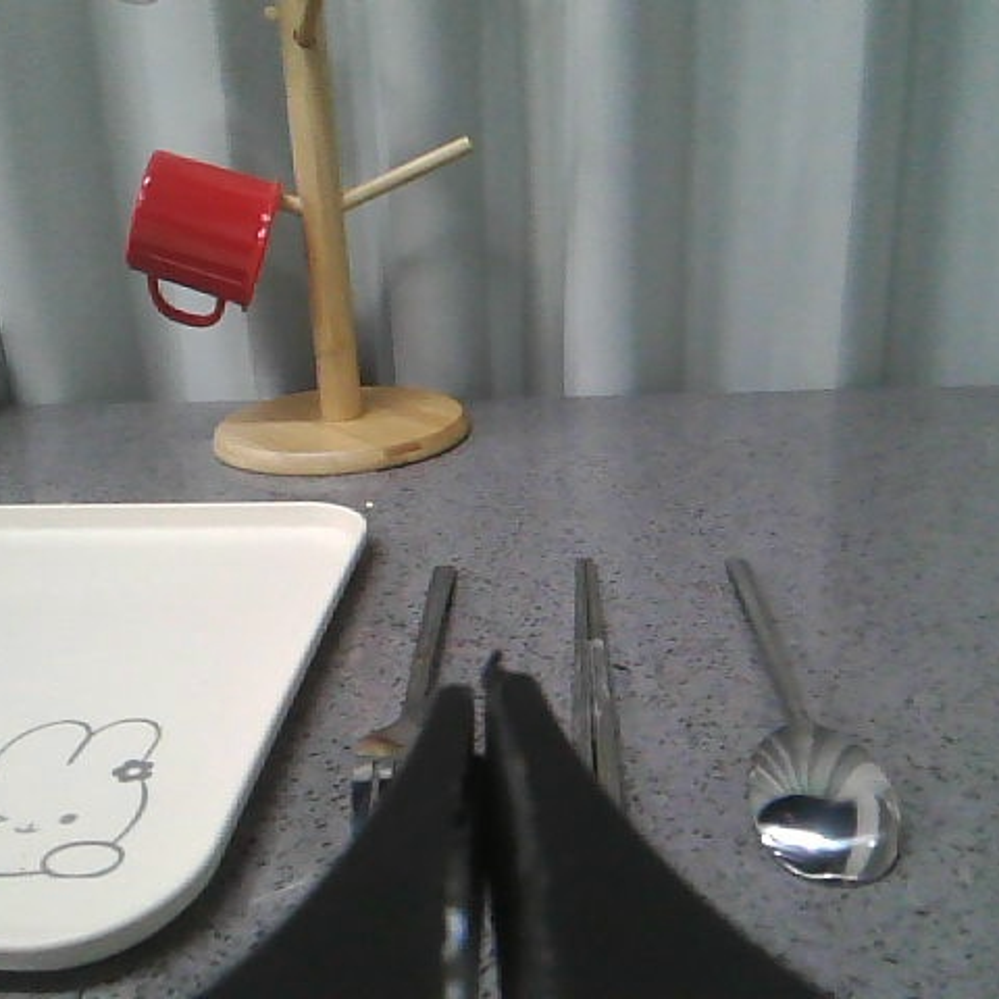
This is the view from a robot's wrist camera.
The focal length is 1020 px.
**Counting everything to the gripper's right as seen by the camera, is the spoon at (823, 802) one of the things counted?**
yes

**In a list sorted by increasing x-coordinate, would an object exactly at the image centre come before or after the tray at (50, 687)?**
after

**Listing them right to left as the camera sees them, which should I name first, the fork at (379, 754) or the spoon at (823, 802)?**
the spoon

